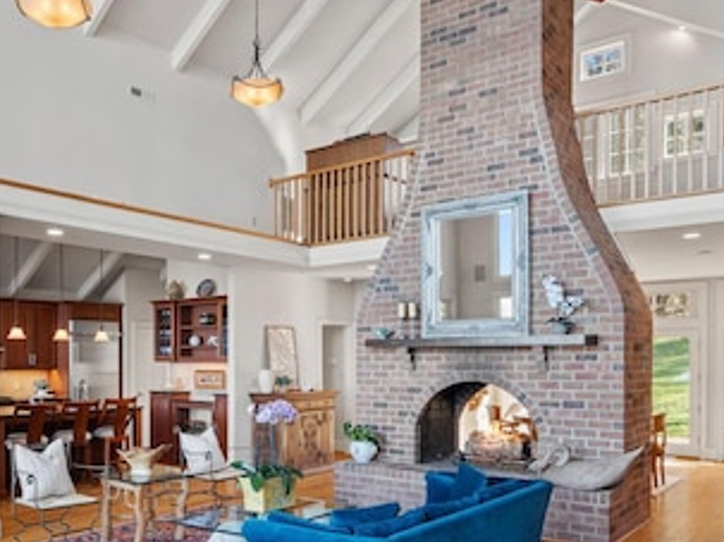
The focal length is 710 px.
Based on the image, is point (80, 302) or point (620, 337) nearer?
point (620, 337)

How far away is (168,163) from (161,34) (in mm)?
1442

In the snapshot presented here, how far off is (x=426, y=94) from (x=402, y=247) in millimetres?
1388

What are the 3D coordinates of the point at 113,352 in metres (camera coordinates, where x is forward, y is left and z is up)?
(10.88, 4.01, -1.31)

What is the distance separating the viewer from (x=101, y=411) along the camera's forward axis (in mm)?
7664

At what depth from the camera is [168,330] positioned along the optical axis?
31.3ft

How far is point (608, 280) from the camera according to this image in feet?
18.5

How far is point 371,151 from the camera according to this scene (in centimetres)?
917

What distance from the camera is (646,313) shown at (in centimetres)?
620

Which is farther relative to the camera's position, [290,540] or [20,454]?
[20,454]

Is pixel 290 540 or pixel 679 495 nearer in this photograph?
pixel 290 540

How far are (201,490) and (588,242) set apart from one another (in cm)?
425

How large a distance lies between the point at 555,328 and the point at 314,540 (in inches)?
132

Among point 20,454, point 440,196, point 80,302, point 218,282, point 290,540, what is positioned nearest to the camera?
point 290,540

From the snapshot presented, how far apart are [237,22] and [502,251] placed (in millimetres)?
4701

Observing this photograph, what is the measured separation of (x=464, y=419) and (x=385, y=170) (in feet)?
9.98

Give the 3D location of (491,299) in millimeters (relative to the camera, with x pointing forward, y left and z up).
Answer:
(6154, -1058, -271)

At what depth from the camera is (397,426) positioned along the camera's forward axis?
6.47 m

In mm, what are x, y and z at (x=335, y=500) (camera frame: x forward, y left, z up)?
(6512, 256, -2188)

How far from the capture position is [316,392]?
8.87 meters

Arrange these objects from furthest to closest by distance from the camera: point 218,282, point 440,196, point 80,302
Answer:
point 80,302 > point 218,282 > point 440,196

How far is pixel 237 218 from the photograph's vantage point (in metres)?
9.12

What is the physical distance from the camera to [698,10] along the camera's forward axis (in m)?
9.06
